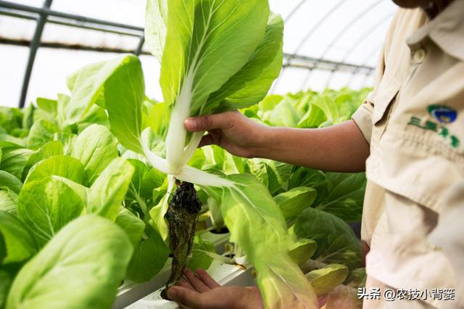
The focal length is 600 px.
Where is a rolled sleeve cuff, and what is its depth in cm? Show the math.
Position in the image: (364, 119)
Edges: (364, 101), (367, 142)
Apparent span = √((367 - 364)² + (142 - 101)²) = 41 px
Real span ≈ 7.3 cm
Distance = focal length × real span / apparent span = 600 × 7.3 / 41 = 106.8 cm
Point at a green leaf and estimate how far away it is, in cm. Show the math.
Position in the image: (265, 243)
Edges: (232, 175), (296, 307)
Apparent span = √((296 - 232)² + (307 - 175)²) = 147 px
Real span ≈ 21.0 cm
Distance = focal length × real span / apparent span = 600 × 21.0 / 147 = 85.7 cm
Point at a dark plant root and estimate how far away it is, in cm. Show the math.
Position in the image: (181, 229)
Edges: (168, 299), (187, 183)
Apparent span = √((187 - 168)² + (299 - 183)²) = 118 px
Real span ≈ 18.0 cm
Distance = focal length × real span / apparent span = 600 × 18.0 / 118 = 91.5 cm
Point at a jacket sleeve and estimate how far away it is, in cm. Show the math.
Position in the image: (369, 101)
Edges: (362, 133), (399, 9)
Apparent span = √((399 - 362)² + (133 - 9)²) = 129 px
Real span ≈ 23.2 cm
Distance = focal length × real span / apparent span = 600 × 23.2 / 129 = 107.9 cm
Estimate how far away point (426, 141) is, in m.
0.815
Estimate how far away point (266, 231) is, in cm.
83.2
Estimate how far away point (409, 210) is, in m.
0.829
